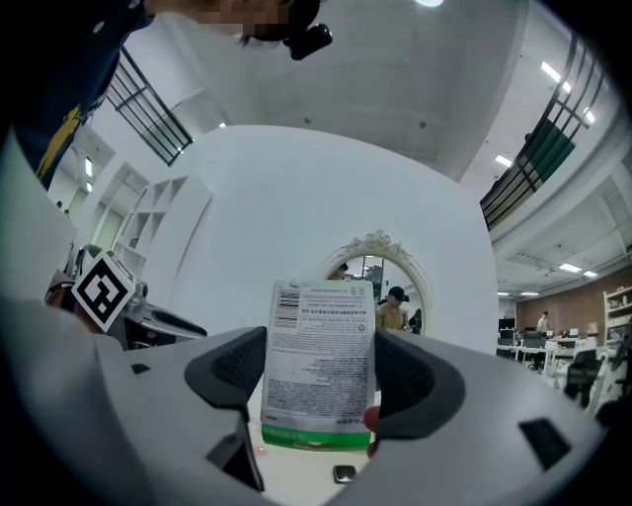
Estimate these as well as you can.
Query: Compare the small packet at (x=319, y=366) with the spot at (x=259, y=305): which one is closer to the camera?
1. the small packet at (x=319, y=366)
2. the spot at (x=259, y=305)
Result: 1.
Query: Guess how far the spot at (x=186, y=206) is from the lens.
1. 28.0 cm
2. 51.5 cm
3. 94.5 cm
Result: 3.
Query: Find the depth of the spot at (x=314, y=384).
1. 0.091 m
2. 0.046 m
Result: 1.
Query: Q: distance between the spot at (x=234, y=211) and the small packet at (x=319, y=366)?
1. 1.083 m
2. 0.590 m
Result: 1.
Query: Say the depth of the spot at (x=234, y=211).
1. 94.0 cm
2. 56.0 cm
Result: 1.
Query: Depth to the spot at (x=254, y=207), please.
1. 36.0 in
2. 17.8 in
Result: 1.
